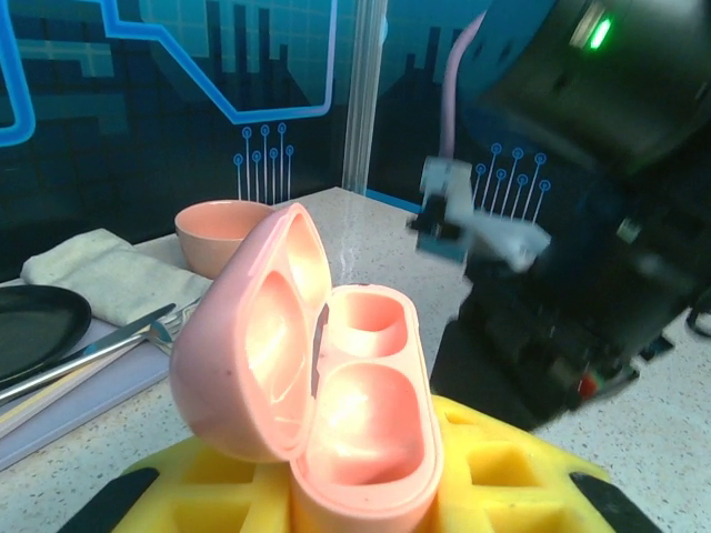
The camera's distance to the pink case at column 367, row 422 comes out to 2.7 inches.
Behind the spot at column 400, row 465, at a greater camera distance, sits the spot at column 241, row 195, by 25.0 inches.
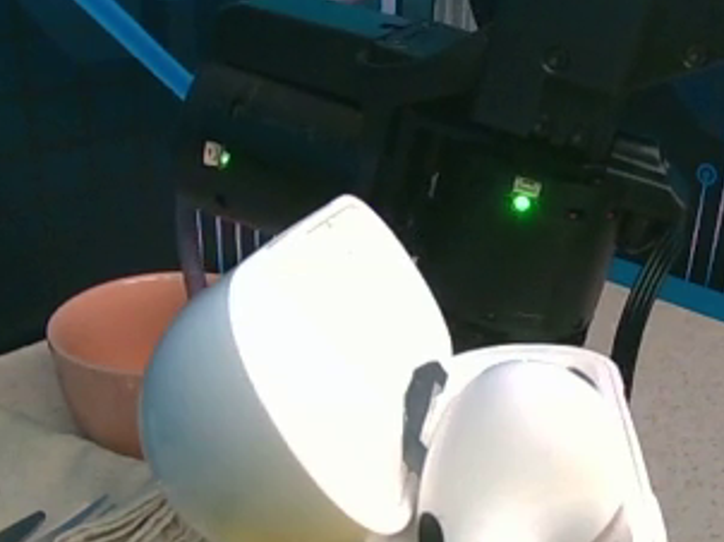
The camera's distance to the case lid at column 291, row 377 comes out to 2.4 inches.
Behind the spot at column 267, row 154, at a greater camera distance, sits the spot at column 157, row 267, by 17.7 inches.
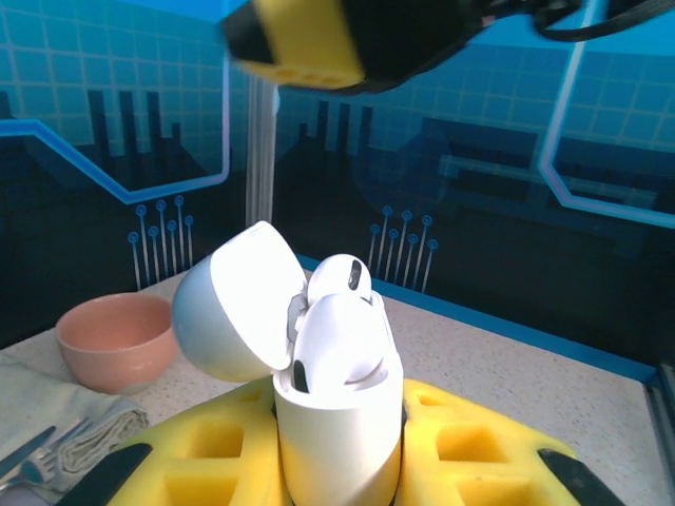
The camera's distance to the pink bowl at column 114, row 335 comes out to 18.7 inches.
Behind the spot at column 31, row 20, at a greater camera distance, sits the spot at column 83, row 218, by 4.1 inches.
